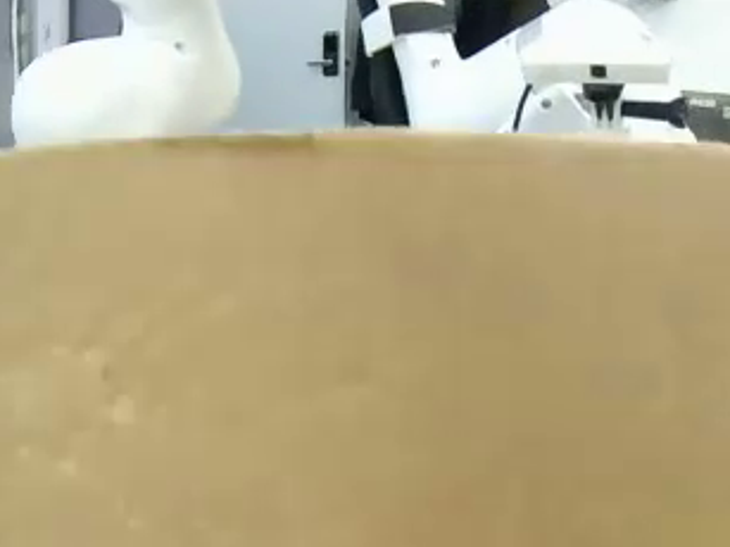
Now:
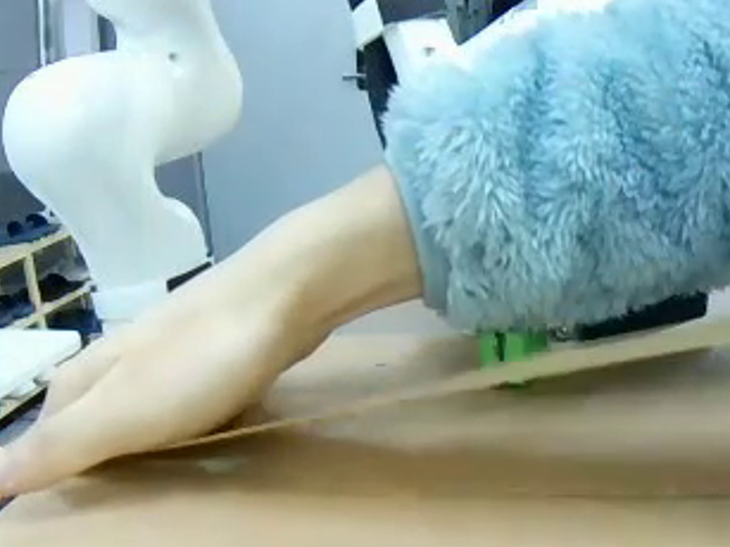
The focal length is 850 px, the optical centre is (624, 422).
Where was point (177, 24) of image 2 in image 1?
[185, 15]
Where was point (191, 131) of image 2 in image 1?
[192, 118]
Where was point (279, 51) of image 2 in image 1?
[247, 33]
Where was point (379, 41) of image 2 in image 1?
[388, 51]
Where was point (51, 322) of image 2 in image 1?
hidden
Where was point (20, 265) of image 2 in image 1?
out of view
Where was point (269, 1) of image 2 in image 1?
out of view
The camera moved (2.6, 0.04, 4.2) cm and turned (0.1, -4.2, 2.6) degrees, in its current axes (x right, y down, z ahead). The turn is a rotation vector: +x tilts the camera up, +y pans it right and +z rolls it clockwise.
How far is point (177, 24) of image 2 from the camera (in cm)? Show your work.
Same point in image 1: (185, 15)
Lens distortion: too large to triangulate
Depth ≈ 58.2 cm
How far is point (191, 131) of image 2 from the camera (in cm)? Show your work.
Same point in image 1: (192, 118)
Lens distortion: too large to triangulate
Depth ≈ 63.8 cm
